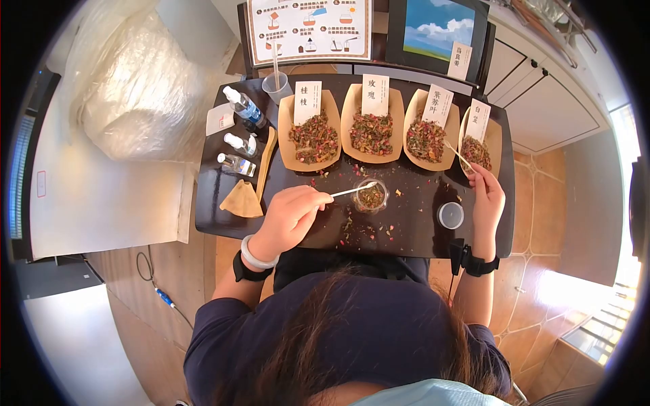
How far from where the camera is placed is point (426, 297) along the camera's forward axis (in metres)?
0.22

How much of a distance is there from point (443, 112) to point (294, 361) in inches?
19.41

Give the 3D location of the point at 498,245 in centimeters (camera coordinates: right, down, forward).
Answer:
(41.5, 8.8, 38.0)

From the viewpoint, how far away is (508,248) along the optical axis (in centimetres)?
36.9

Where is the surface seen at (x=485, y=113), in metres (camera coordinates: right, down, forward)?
(0.357, -0.218, 0.337)

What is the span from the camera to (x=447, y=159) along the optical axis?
36.3 cm

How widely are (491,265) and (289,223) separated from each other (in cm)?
34.0

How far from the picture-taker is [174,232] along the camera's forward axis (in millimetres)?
1141

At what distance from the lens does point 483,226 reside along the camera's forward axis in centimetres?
27.2

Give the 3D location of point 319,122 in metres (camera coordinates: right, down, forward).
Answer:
(-0.019, -0.178, 0.400)

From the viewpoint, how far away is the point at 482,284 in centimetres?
27.4

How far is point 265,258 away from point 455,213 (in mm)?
383

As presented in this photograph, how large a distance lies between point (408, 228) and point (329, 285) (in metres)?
0.23

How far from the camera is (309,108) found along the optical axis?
396 mm

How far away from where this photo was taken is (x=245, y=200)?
41.0 centimetres

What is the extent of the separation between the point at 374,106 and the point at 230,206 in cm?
37.1

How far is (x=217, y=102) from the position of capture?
44.4cm

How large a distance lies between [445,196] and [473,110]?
226 mm
